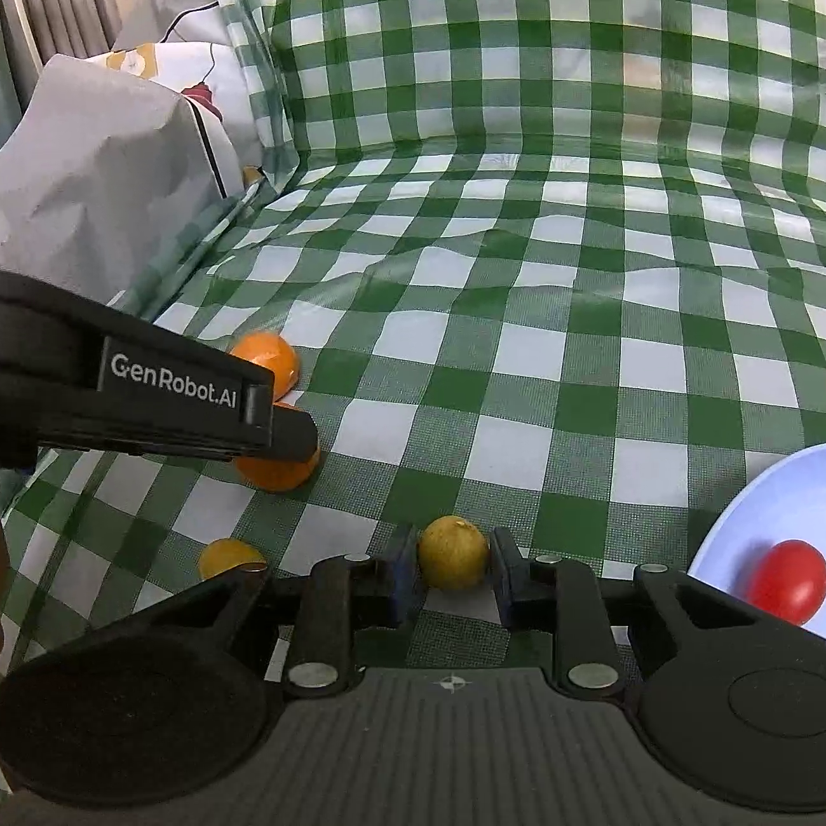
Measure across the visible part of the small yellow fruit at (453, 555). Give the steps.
Physical size ≈ 2.2 cm
Endpoints: (453, 514), (453, 590)
Size in the image = 590 − 514 = 76 px
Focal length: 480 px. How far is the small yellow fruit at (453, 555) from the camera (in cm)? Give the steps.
Depth = focal length × physical size ÷ size in the image = 480 × 2.2 ÷ 76 = 13.9 cm
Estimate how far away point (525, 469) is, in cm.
19.8
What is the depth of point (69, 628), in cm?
15.3
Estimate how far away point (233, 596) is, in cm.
7.7
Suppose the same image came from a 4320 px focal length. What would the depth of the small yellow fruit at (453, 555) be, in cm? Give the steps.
Depth = focal length × physical size ÷ size in the image = 4320 × 2.2 ÷ 76 = 125.1 cm
